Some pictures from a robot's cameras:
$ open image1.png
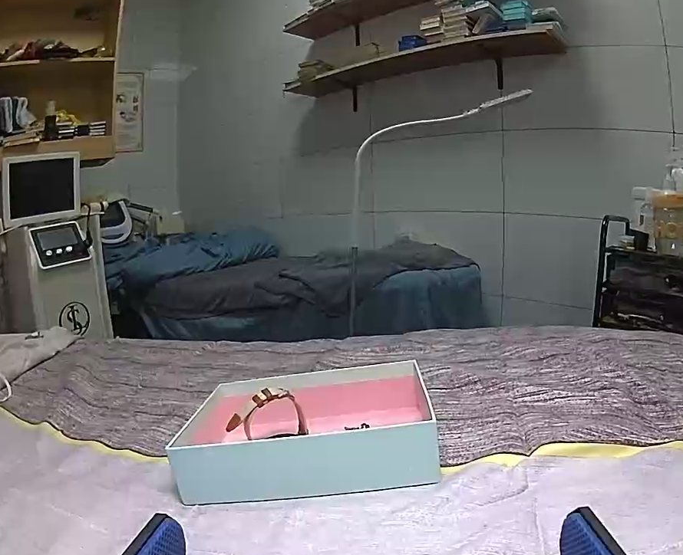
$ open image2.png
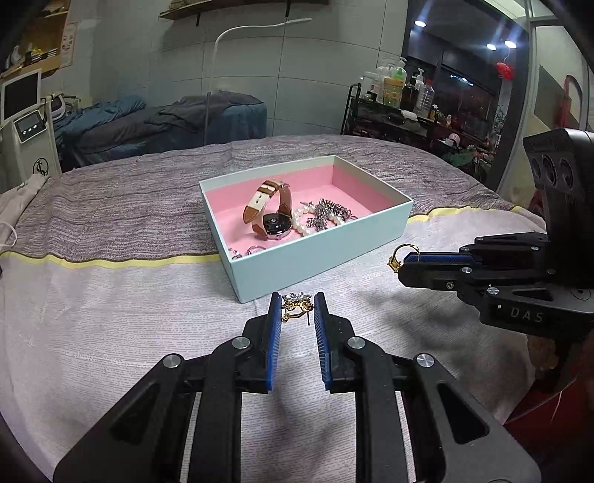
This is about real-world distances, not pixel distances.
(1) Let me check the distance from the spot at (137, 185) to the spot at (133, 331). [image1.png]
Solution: 1.35 meters.
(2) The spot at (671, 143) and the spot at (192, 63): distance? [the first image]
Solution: 2.89 meters.
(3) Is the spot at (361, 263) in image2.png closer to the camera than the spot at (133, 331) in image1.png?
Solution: Yes.
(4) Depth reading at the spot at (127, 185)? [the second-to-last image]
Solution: 2.85 meters.
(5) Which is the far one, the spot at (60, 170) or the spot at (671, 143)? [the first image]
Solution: The spot at (60, 170).
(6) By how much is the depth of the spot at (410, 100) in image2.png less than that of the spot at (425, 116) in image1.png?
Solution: 1.01 meters.
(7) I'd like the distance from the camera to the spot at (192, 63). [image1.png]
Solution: 2.93 meters.
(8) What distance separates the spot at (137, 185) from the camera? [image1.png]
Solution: 2.92 meters.
